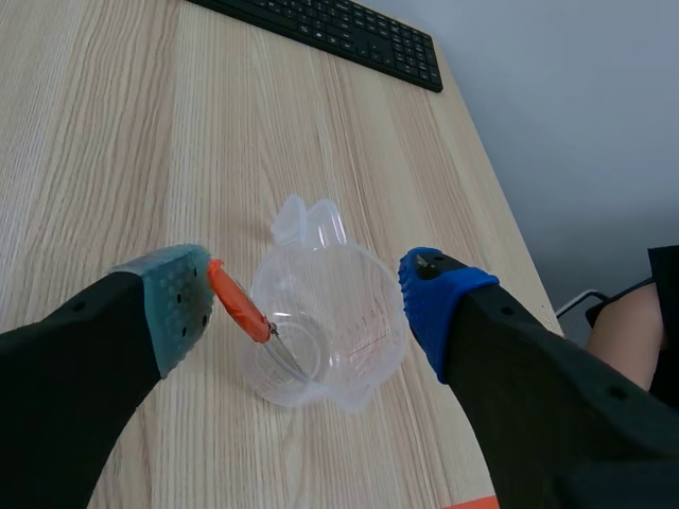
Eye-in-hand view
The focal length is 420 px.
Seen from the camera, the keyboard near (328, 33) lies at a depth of 0.51 m.
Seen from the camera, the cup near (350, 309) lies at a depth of 0.28 m.
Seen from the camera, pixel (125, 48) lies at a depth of 0.37 m.
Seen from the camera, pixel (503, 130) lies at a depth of 0.70 m.
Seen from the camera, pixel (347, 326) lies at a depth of 0.29 m.
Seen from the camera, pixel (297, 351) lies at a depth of 0.29 m.
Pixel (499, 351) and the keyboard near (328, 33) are 0.52 m apart.
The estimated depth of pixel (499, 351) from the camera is 0.09 m.
